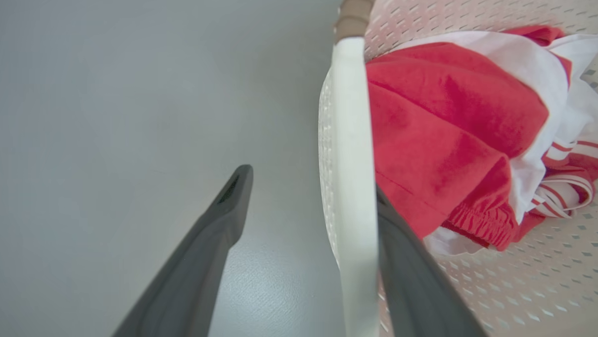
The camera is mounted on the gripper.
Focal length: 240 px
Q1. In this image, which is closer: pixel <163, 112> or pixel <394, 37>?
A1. In the depth comparison of pixel <163, 112> and pixel <394, 37>, the closer one is pixel <394, 37>.

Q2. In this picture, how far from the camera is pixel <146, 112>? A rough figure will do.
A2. The camera sees pixel <146, 112> at a depth of 20 cm.

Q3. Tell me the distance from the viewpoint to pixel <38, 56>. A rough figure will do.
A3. Pixel <38, 56> appears at a camera distance of 18 cm.

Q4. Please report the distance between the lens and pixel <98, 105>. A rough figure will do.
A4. The z-distance from the camera to pixel <98, 105> is 20 cm.

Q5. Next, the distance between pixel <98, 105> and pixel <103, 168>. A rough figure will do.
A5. The vector from pixel <98, 105> to pixel <103, 168> has a length of 5 cm.

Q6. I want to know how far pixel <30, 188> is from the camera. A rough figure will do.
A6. The depth at pixel <30, 188> is 20 cm.

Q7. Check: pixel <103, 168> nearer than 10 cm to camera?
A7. No.

